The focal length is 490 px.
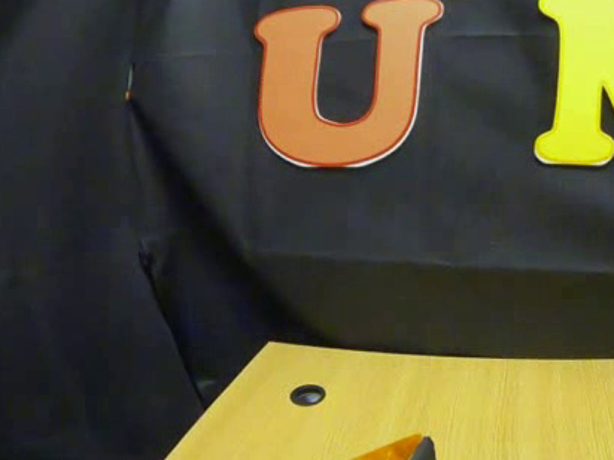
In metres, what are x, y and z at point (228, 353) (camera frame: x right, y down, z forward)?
(-0.182, 0.273, 0.967)

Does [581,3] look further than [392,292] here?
No

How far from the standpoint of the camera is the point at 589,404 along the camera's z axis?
1.719ft

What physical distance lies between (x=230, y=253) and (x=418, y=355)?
1.295 feet

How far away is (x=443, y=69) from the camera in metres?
0.61

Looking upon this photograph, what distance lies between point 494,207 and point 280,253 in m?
0.38

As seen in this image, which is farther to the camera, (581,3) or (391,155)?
(391,155)

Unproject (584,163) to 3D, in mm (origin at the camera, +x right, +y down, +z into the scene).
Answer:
(357, -107, 543)

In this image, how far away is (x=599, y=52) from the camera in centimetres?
49.4

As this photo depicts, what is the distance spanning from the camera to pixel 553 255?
1.957ft

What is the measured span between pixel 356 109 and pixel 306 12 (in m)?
0.20

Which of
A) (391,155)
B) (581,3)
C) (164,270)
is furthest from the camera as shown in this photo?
(164,270)

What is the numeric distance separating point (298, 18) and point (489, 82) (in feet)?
1.09

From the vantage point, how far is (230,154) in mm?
819

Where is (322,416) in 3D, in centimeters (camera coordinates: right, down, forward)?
(0.0, 29.2, 64.2)

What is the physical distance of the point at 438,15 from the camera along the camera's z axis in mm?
588

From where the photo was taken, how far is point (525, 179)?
58.7 cm

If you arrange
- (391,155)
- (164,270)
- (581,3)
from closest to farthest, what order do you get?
1. (581,3)
2. (391,155)
3. (164,270)

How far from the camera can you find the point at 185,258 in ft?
3.04

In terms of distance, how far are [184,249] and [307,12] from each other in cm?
51.8

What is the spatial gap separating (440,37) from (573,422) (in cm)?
62.3

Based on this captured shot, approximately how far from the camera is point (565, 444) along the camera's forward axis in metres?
0.47

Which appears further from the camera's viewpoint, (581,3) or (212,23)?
(212,23)
